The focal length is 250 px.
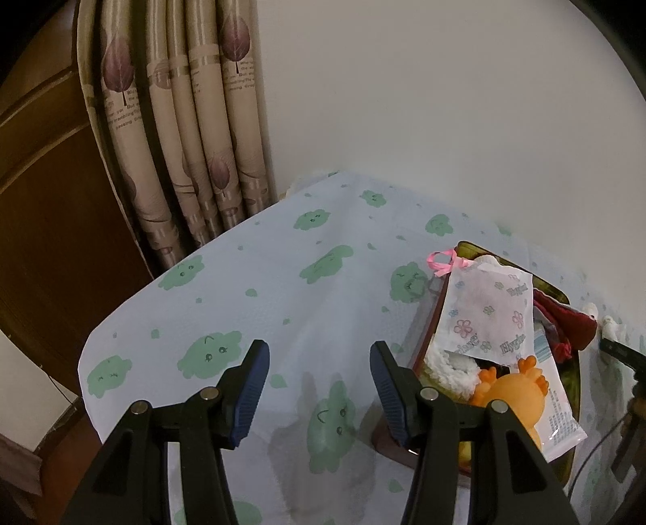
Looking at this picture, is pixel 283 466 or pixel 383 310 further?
pixel 383 310

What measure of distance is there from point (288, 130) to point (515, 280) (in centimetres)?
59.1

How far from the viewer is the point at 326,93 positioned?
1.393 ft

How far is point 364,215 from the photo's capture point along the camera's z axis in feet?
1.206

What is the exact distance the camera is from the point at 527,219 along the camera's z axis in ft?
1.061

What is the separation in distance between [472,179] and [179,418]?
1.619 ft

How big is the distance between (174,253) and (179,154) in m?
0.253

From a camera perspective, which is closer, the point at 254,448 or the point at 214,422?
the point at 214,422

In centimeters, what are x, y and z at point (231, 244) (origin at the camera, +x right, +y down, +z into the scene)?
(-11.9, -4.7, 32.4)

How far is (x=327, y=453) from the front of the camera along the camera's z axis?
0.142 m

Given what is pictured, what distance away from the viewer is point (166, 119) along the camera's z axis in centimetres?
38.3

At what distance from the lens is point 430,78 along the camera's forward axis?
288mm

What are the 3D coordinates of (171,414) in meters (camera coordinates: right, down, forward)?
(-0.051, 0.047, 0.065)

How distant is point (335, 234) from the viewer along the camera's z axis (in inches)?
13.19

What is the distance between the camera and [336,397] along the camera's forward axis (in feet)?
0.568

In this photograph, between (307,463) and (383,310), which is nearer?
(307,463)

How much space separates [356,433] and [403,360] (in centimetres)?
8.2
